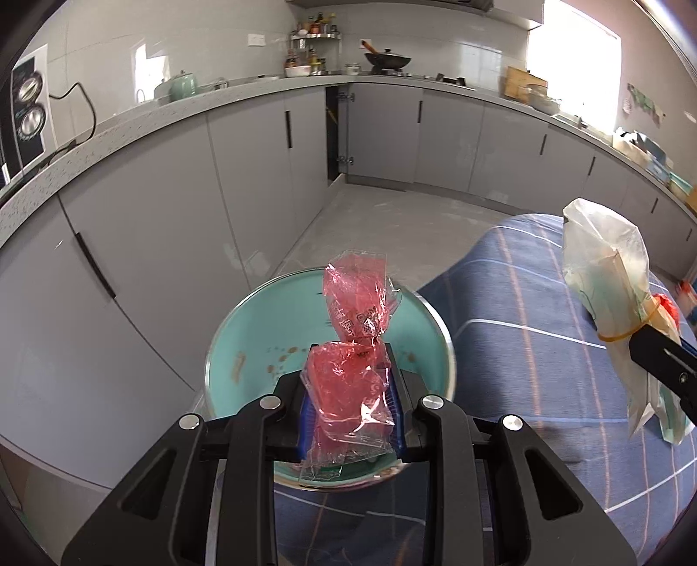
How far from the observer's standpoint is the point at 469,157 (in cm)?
142.4

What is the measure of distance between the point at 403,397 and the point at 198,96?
64.2 cm

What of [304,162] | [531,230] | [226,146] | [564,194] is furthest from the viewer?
[564,194]

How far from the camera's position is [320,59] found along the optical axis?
1.525 metres

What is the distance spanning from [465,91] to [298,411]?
1708 millimetres

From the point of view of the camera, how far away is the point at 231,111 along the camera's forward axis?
53.6 cm

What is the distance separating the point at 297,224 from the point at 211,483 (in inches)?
45.87

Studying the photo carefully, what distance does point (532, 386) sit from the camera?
0.169m

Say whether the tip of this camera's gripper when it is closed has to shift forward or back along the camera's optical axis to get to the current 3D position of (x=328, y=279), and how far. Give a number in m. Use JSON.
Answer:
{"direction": "forward", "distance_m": 0.025}

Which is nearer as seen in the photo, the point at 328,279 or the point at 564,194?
the point at 328,279

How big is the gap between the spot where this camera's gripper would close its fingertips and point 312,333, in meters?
0.222

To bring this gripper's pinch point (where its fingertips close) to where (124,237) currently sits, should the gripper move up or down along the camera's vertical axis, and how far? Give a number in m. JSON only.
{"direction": "up", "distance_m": 0.127}

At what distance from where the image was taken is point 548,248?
0.309 meters

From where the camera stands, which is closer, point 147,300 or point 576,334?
point 576,334

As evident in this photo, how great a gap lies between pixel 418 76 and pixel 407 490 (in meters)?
1.941

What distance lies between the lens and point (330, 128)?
1.521 metres

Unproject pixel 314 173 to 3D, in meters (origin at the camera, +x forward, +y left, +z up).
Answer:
(1.184, 0.163, 0.530)

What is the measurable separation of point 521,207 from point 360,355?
1.934 metres

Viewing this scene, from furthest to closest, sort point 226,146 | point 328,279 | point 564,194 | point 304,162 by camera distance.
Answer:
1. point 564,194
2. point 304,162
3. point 226,146
4. point 328,279

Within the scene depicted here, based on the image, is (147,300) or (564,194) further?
(564,194)

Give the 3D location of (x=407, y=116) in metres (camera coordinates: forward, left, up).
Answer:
(1.355, -0.348, 1.023)

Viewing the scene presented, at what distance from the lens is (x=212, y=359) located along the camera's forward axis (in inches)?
8.31

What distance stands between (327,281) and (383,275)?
0.032 metres

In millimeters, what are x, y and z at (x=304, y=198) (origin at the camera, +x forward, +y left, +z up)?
(1160, 202, 396)

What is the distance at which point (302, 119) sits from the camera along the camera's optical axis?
0.912 m

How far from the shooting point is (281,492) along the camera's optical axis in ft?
0.964

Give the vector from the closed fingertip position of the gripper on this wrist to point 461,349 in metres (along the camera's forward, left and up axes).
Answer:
(0.089, -0.100, -0.021)
